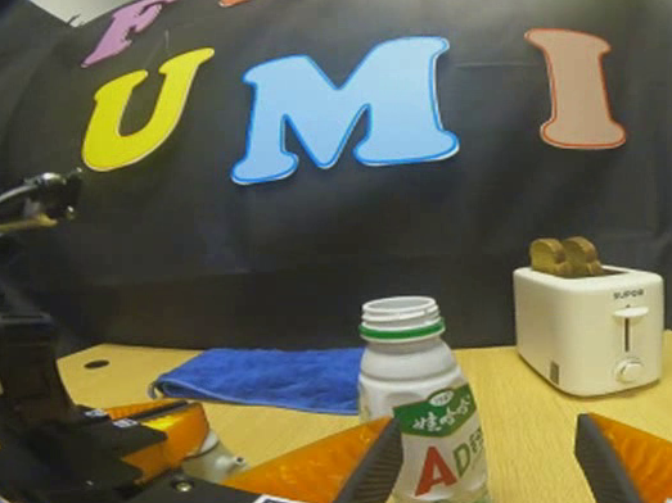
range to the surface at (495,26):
0.495 metres.
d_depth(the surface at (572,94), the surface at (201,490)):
0.393 metres.
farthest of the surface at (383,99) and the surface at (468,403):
The surface at (383,99).
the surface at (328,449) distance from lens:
0.113 metres.
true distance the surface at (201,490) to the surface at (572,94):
0.651 metres.
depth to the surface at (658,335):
0.286 metres.
